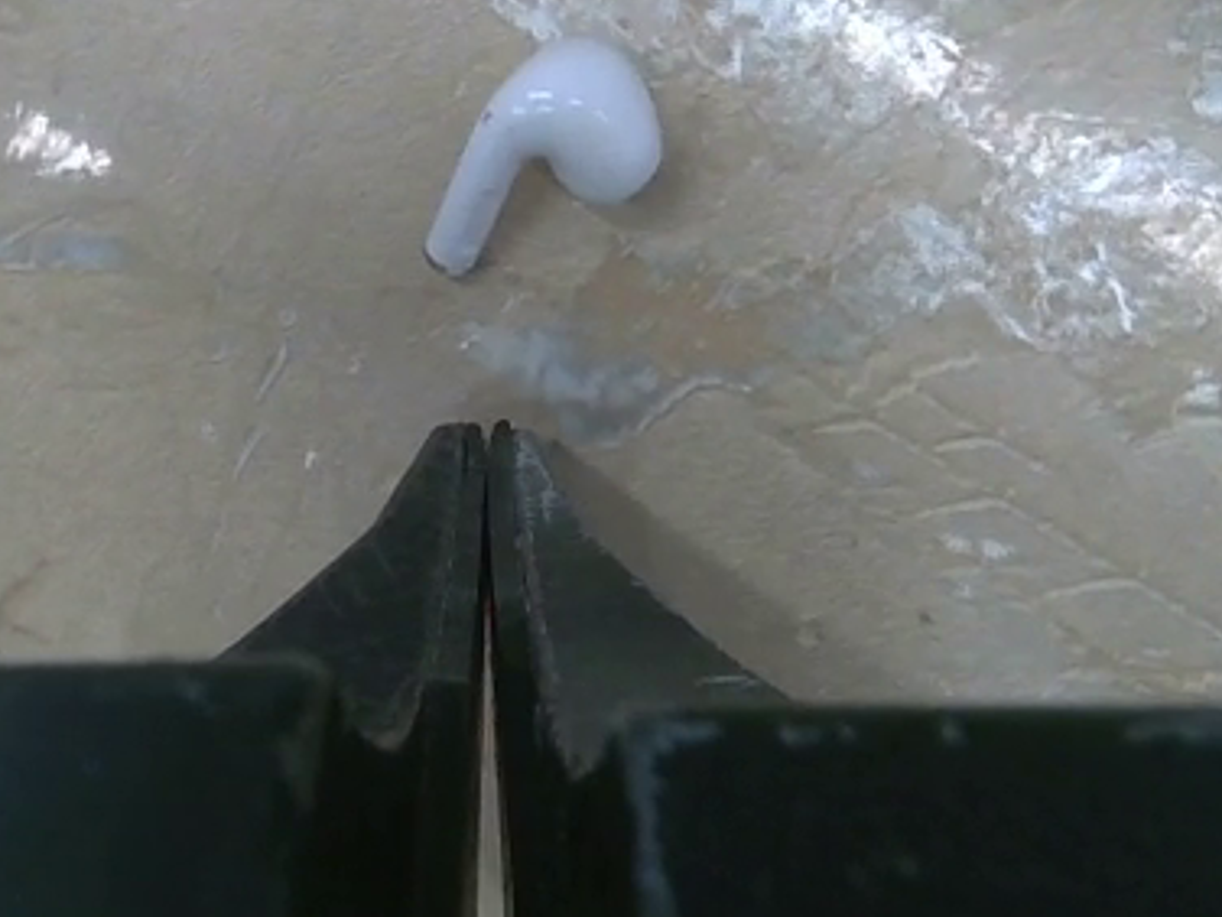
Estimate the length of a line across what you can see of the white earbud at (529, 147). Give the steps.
Physical size: about 2.5 cm
Edges: (449, 185), (649, 93)
Apparent size = sqrt((649 - 449)^2 + (185 - 93)^2) = 220 px
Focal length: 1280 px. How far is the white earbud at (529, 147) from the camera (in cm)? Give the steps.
Distance = focal length * physical size / apparent size = 1280 * 2.5 / 220 = 14.5 cm
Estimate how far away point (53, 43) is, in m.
0.160
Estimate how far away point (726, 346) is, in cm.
14.7
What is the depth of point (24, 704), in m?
0.034
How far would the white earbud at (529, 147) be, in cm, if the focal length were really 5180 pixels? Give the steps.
Distance = focal length * physical size / apparent size = 5180 * 2.5 / 220 = 58.9 cm
